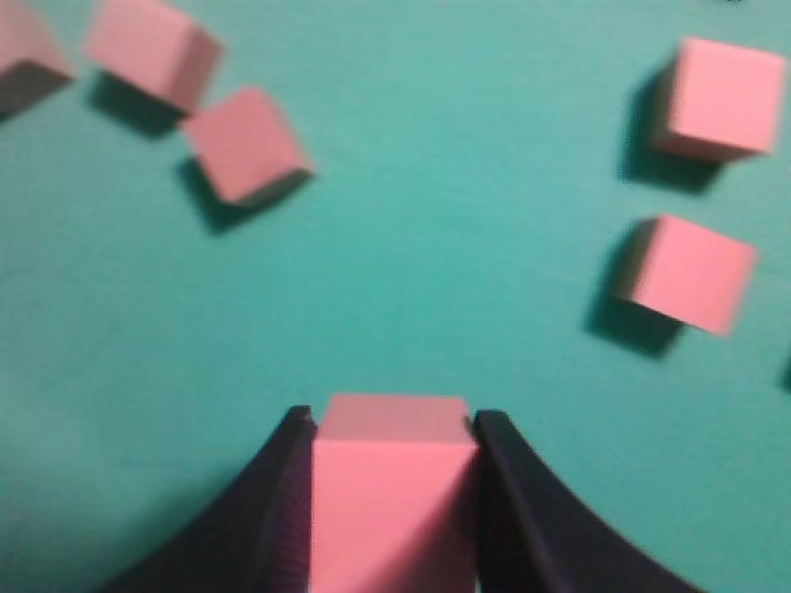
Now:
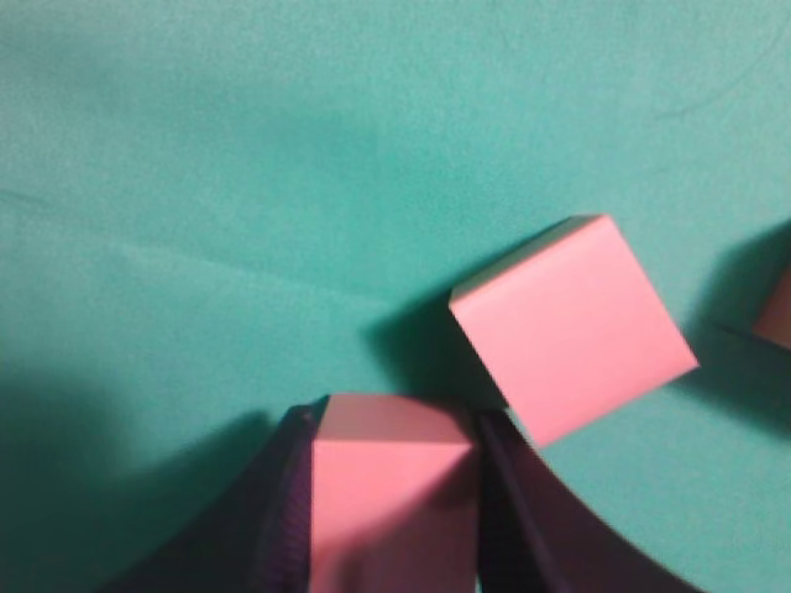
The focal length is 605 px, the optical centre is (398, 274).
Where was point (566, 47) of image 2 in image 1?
out of view
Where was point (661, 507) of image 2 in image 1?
[163, 176]
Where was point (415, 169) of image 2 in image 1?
out of view
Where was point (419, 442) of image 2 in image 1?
moved
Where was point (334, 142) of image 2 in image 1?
out of view
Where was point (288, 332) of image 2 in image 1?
out of view
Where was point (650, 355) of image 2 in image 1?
[105, 47]
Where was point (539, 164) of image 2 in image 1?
out of view
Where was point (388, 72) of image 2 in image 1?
out of view
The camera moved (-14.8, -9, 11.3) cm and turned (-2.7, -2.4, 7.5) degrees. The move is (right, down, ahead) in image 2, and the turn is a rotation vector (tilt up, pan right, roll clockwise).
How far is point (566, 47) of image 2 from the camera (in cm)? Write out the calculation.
Same point in image 1: out of view, so can't triangulate
Depth ≈ 13.0 cm
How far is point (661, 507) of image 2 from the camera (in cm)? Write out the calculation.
Same point in image 1: (163, 176)
Lens distortion: small
Corrected for the turn = (163, 176) rotated by (2.7, 2.4, -7.5) degrees = (178, 178)
Parallax in x = 178 − 661 = -483 px
Pixels from centre = 178 − 398 = -220 px
Depth = (focal length × move right − pixels from centre × move ahead) / parallax = (605 × (-14.8) − (-220) × 11.3) / (-483) = (-8954 − (-2486)) / (-483) = -6468 / (-483) = 13.4 cm
